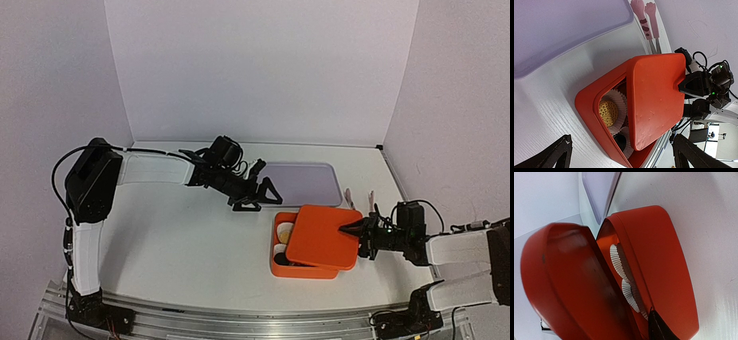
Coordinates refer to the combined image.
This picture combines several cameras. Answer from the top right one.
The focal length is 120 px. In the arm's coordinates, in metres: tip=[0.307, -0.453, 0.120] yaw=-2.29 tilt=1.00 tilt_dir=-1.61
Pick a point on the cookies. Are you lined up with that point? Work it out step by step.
Cookies: pixel (607, 113)
Spot straight below the gripper: (568, 121)
Offset right in the image: about 0.069 m
Offset up in the image: about 0.011 m
Image right, in the arm's axes = (cos(yaw), sin(yaw)) = (cos(-2.29), sin(-2.29)) = (-0.659, -0.752)
Image up, in the arm's axes = (-sin(yaw), cos(yaw)) = (0.752, -0.659)
Move = offset right * image right + offset up * image up = 0.069 * (-0.659, -0.752) + 0.011 * (0.752, -0.659) = (-0.037, -0.059) m
Target = tip + move = (0.307, -0.453) + (-0.037, -0.059) = (0.270, -0.512) m
Distance to move = sqrt((-0.037)^2 + (-0.059)^2) = 0.070 m
Lined up (within 0.02 m)? 0.070 >= 0.02, so no
